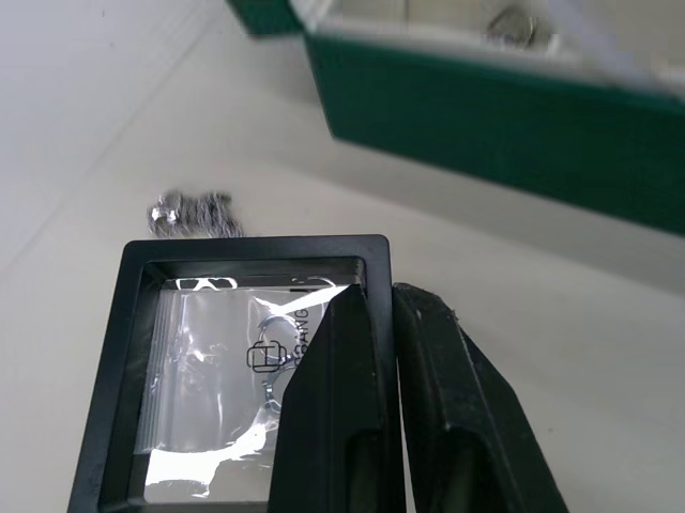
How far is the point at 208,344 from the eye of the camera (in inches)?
3.93

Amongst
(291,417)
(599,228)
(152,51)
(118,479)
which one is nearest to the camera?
(291,417)

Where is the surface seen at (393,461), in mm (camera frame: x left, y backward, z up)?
(-9, -72, -35)

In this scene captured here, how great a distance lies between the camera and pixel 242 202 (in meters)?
0.207

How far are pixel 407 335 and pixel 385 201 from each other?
121 millimetres

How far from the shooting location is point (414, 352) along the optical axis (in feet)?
0.233

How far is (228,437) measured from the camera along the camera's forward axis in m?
0.091

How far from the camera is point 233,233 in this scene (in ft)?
0.646

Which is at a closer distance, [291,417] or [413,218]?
[291,417]

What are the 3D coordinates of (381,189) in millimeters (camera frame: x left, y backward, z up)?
(-19, -194, 31)

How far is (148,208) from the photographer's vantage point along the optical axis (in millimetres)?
216

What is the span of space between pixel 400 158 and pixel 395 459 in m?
0.152

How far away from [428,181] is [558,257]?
63 millimetres

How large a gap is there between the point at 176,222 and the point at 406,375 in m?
0.166

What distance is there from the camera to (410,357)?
0.240 ft

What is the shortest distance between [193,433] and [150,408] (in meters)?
0.012

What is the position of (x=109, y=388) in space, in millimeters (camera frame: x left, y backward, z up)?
(49, -89, -28)

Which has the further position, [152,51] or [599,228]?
[152,51]

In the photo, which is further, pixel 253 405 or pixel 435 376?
pixel 253 405

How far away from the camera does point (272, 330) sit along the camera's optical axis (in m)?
0.100

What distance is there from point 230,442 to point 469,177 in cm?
14.8

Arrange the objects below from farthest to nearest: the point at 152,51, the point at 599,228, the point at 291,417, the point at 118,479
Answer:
the point at 152,51
the point at 599,228
the point at 118,479
the point at 291,417

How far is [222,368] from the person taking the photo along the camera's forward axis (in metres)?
0.098
